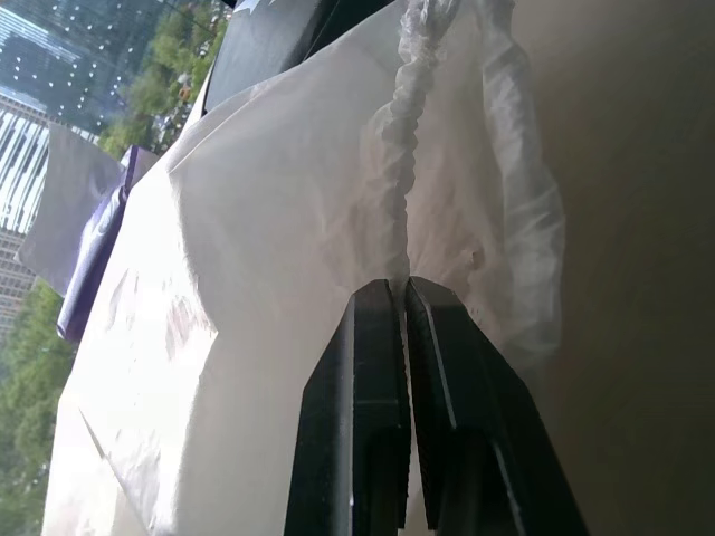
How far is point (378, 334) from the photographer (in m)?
0.071

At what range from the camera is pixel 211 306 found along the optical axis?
0.439ft

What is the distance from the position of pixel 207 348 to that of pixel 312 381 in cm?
7.1

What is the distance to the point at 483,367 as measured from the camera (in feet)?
0.214

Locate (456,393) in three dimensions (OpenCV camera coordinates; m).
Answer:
(0.014, 0.017, 0.061)

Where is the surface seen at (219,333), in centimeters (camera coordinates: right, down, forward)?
(-4.1, 1.9, 12.9)

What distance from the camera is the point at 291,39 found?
22.1 centimetres

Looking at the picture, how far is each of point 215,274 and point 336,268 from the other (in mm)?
40

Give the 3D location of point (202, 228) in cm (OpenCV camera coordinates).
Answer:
(-5.2, -1.4, 14.7)

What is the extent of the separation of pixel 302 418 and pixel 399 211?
0.046 m

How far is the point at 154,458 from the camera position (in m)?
0.124

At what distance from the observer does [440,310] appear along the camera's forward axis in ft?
0.247

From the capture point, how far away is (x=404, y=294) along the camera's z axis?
0.294ft

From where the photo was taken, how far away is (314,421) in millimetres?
62

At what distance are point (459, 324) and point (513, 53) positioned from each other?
0.069 meters

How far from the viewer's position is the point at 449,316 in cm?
7.4
